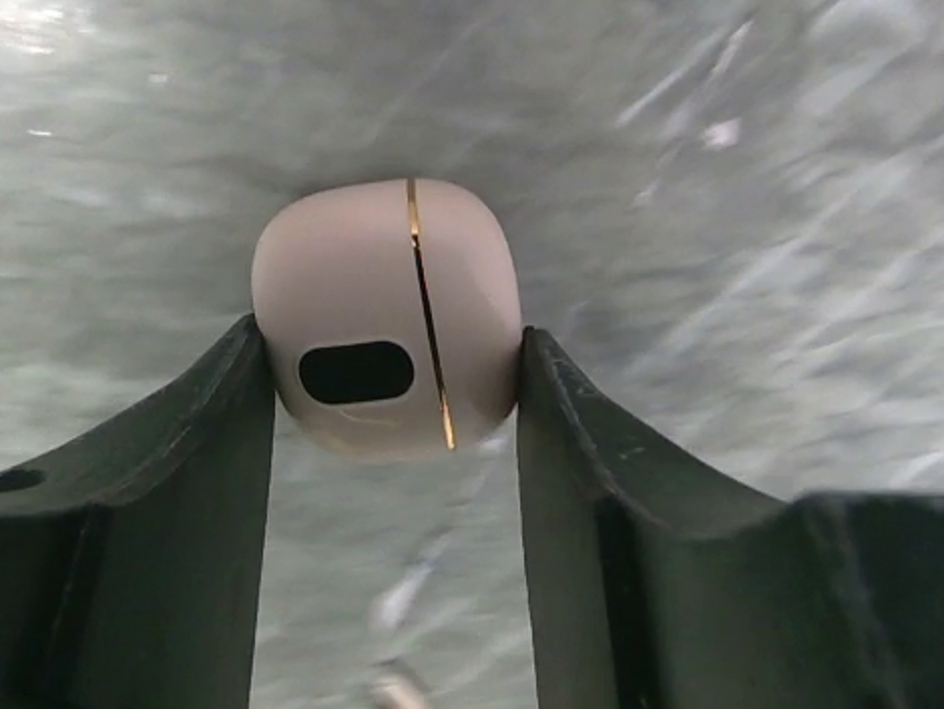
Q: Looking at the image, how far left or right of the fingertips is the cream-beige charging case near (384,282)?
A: left by 0.3cm
